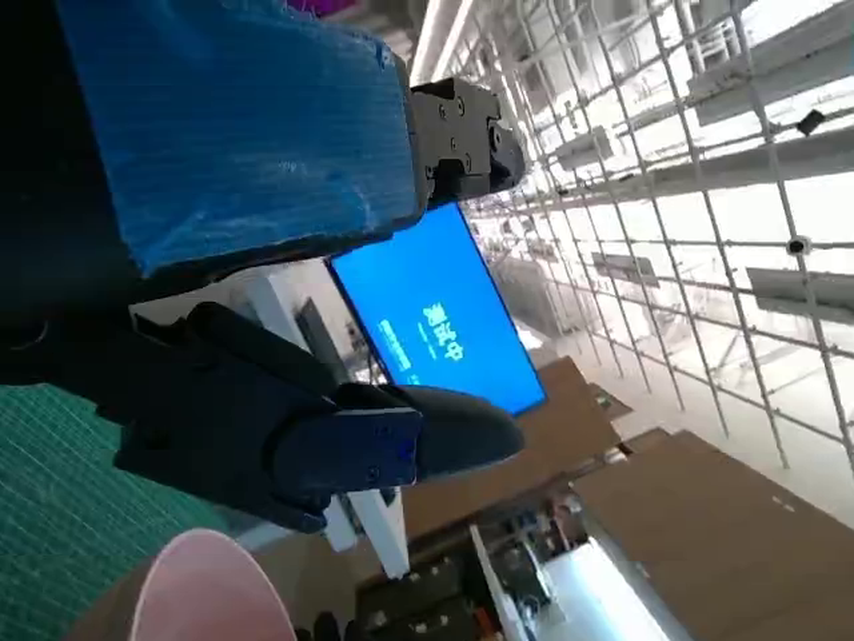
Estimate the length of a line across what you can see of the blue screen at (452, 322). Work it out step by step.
Actual span ≈ 34.1 cm
Endpoints: (380, 358), (501, 299)
Span in pixels = √((501 - 380)² + (358 - 299)²) = 135 px
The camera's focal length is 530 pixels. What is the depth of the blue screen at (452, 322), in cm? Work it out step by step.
Distance from the camera = focal length · actual span / span in pixels = 530 · 34.1 / 135 = 133.9 cm
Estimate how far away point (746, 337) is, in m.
3.54
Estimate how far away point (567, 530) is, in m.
3.50
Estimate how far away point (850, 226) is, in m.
2.46
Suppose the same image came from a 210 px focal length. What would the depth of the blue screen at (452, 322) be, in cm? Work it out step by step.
Distance from the camera = focal length · actual span / span in pixels = 210 · 34.1 / 135 = 53.0 cm
